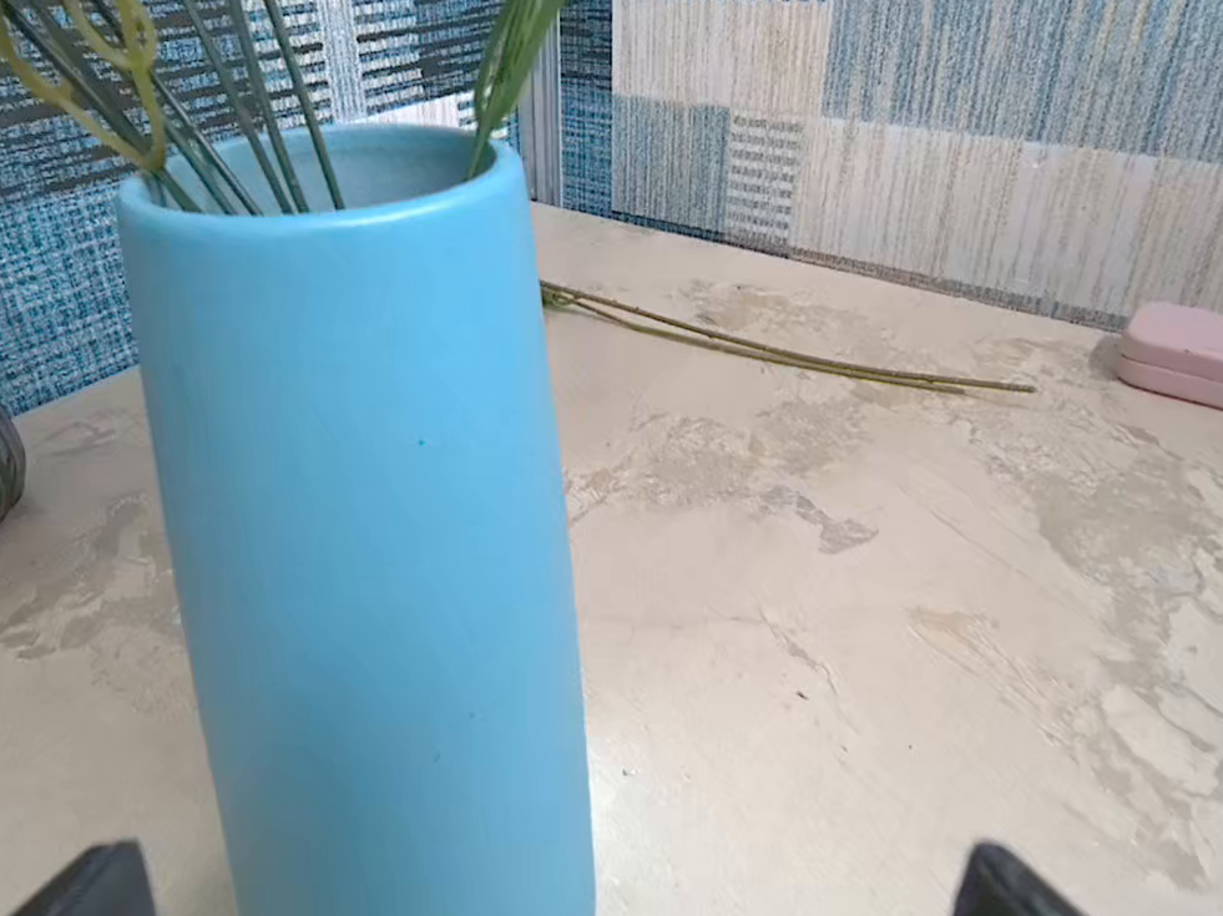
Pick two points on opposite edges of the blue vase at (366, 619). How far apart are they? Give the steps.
True span ≈ 7.7 cm
Edges: (188, 647), (571, 587)
Apparent span = √((571 − 188)² + (647 − 587)²) = 388 px
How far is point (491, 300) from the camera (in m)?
0.143
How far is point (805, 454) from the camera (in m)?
0.467
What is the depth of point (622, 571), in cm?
39.3
